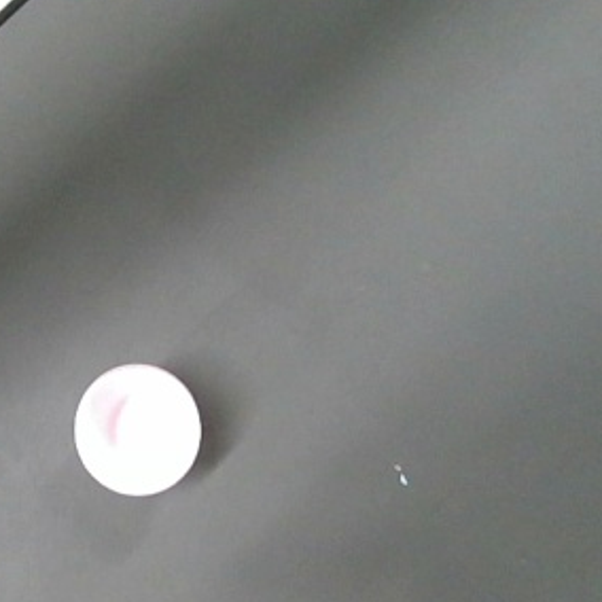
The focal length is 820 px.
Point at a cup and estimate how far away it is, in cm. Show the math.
Pixel: (136, 429)
Edges: (138, 365), (138, 497)
Size in the image = 497 - 365 = 132 px
Physical size ~ 8.0 cm
Distance from the camera = focal length * physical size / size in the image = 820 * 8.0 / 132 = 49.7 cm
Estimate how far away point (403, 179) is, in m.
0.577
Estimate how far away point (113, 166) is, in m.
0.581
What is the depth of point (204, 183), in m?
0.579
